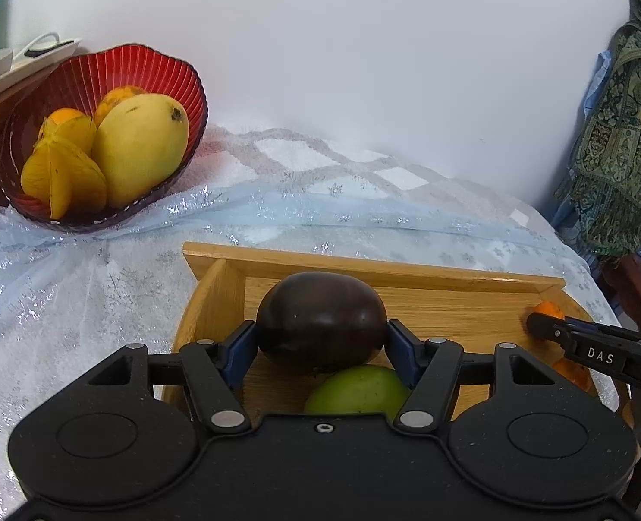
Input: From the camera, how far is the starfruit at 63,179? Roughly is fine.
Output: 17 cm
Input: Compared with the dark purple fruit at 322,321, is the red ribbed bowl at 110,67 closer to the camera?
Output: no
Input: If you stretched a string from the green mango at 360,390 straight to the dark purple fruit at 322,321, how long would it be? Roughly is fine.
Output: 3 cm
Input: For my depth test, please say which of the green mango at 360,390 and the yellow mango at 140,149 is the farther object.
Output: the yellow mango
Input: the snowflake cloth at 110,278 further than 40 cm from cam
Output: no
